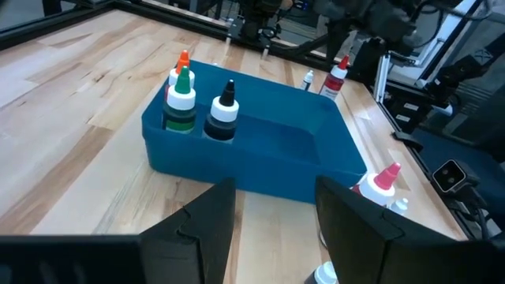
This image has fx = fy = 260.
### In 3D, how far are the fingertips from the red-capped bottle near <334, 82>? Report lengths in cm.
42.1 centimetres

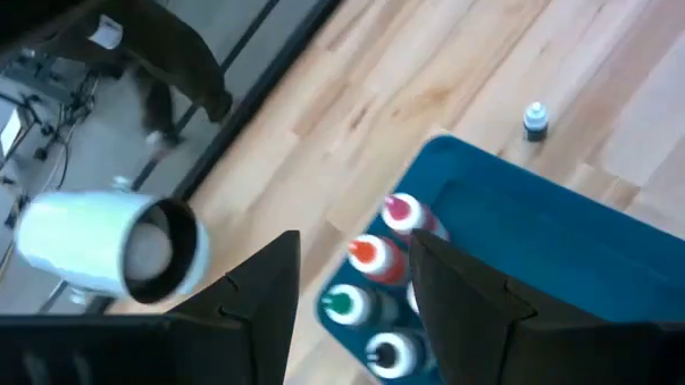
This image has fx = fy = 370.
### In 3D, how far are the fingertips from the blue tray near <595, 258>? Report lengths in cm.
26.2 centimetres

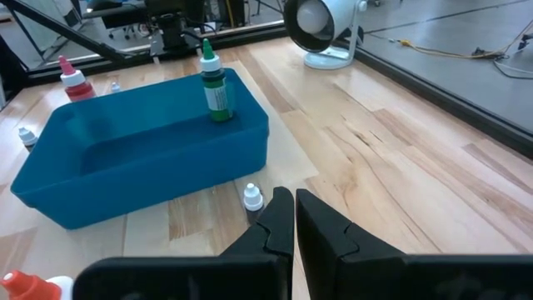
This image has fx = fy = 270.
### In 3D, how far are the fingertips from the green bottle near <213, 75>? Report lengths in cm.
30.7 centimetres

